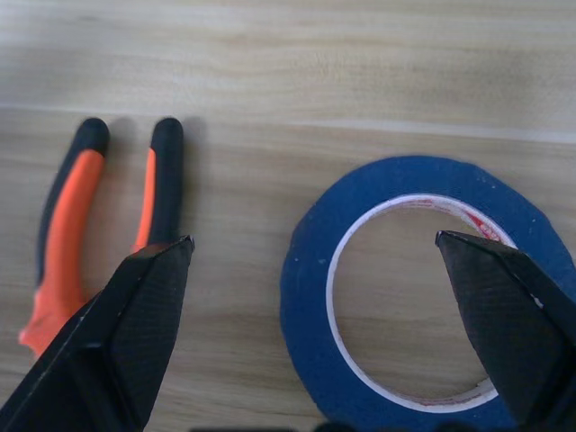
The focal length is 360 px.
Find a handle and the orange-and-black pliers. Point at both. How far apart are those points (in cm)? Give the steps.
Handle: pixel (163, 186), depth ≈ 14.6 cm
Orange-and-black pliers: pixel (58, 297), depth ≈ 13.2 cm
Offset in the image plane ≈ 5.5 cm
Depth offset = 14.6 - 13.2 = 1.4 cm
Total distance = √(offset in the image plane² + depth offset²) = √(5.5² + 1.4²) = 5.7 cm
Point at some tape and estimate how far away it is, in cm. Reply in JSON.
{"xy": [451, 186], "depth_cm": 14.7}
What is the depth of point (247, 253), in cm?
14.9
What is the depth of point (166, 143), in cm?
15.3
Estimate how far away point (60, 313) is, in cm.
13.0
